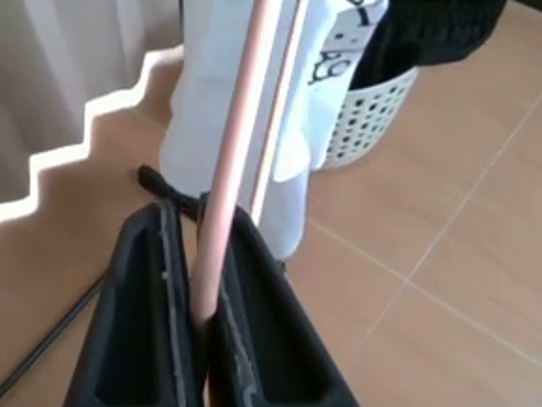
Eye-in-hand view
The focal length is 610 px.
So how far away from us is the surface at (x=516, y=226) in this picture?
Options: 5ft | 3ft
5ft
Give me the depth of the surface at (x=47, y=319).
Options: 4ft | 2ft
4ft
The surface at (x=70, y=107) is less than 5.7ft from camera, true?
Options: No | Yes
Yes
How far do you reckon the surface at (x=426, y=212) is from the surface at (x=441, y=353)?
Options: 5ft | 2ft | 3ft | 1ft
1ft
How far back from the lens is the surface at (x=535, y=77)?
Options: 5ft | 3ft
5ft
